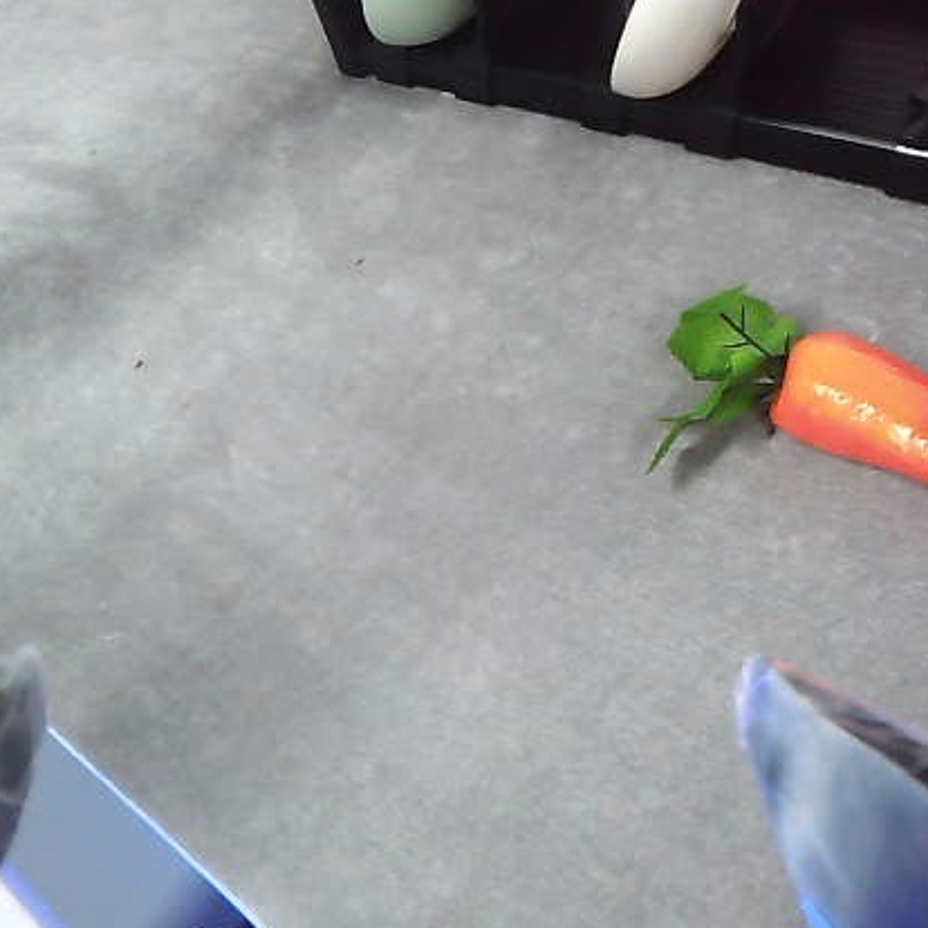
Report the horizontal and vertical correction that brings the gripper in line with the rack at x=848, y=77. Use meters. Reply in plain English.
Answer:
Move 0.207m right and 0.080m up to align with the rack.
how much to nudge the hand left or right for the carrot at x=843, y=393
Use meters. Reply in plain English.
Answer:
0.153m right to line up with the carrot at x=843, y=393.
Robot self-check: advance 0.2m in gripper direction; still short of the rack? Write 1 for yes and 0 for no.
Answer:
1
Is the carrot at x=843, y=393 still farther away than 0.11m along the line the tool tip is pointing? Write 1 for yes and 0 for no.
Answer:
1
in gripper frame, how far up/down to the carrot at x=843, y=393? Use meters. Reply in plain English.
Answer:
The gripper's vertical error to the carrot at x=843, y=393, expressed in its own frame, is 0.023m down.
